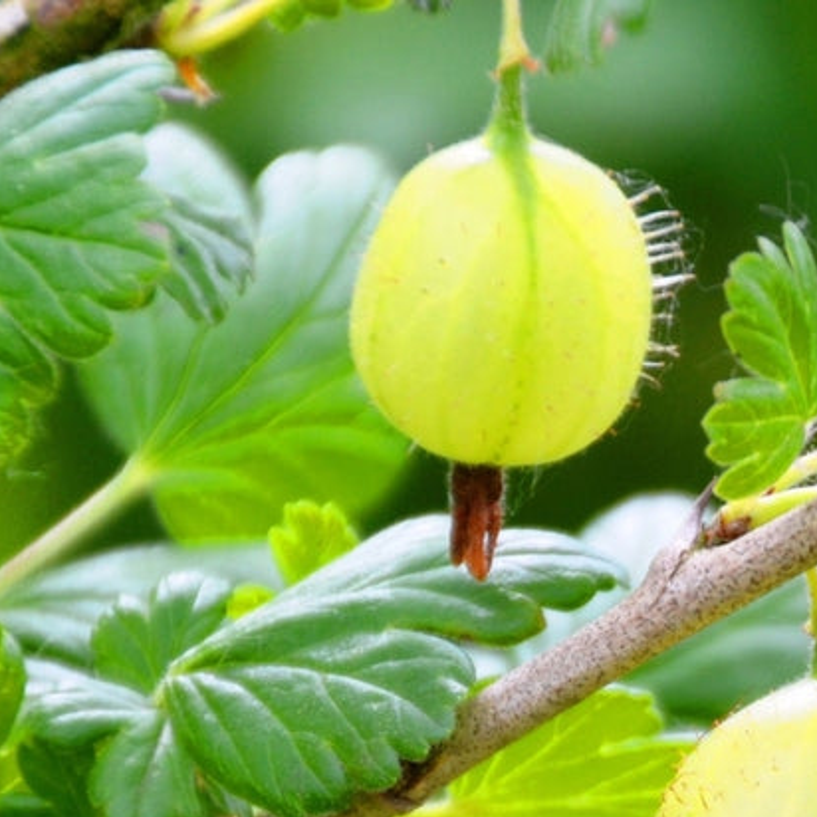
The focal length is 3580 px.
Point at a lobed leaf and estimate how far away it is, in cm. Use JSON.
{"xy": [296, 681], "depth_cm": 21.2}
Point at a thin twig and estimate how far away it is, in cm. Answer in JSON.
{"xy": [633, 631], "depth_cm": 19.7}
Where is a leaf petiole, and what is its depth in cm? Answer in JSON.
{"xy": [68, 532], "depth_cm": 26.0}
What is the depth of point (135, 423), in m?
0.274
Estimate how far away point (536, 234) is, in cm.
20.0
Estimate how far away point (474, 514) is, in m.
0.206
